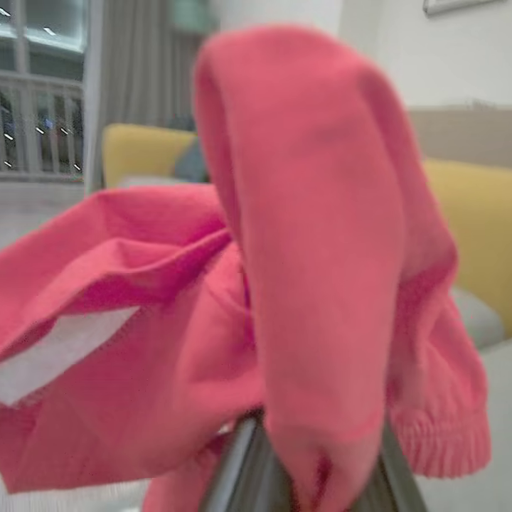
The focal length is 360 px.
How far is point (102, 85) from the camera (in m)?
3.17
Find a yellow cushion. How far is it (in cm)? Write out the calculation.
Pixel: (142, 148)
Edges: (103, 155), (179, 155)
Apparent size = 179 - 103 = 76 px
Actual size ≈ 53.7 cm
Distance = focal length × actual size / apparent size = 360 × 53.7 / 76 = 254.4 cm
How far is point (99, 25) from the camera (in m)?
3.01
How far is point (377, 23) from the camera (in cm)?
223.8
